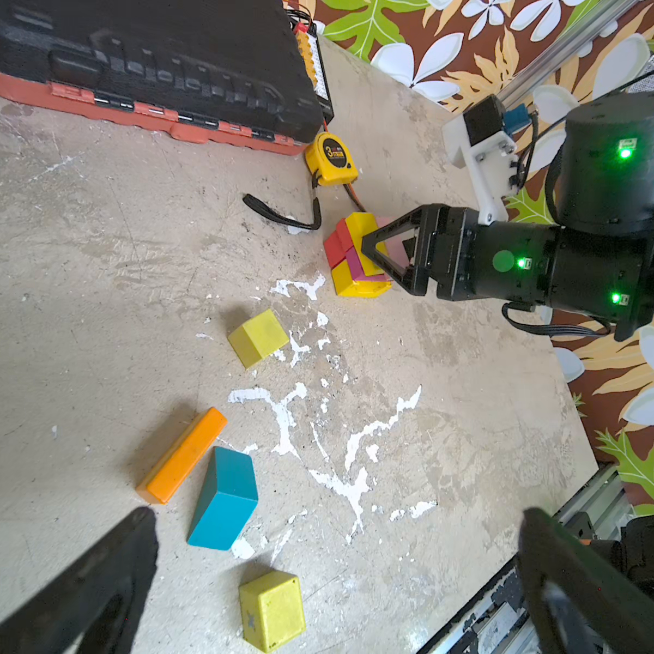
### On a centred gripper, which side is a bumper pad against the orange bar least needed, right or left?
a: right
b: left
a: right

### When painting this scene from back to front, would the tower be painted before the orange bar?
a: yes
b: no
a: yes

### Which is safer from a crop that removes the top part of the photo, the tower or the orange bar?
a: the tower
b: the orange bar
b: the orange bar

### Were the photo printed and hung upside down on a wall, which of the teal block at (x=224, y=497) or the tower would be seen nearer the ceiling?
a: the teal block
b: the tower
a: the teal block

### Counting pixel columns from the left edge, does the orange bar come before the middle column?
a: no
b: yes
b: yes

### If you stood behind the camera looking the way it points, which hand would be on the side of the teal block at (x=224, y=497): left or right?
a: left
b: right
a: left

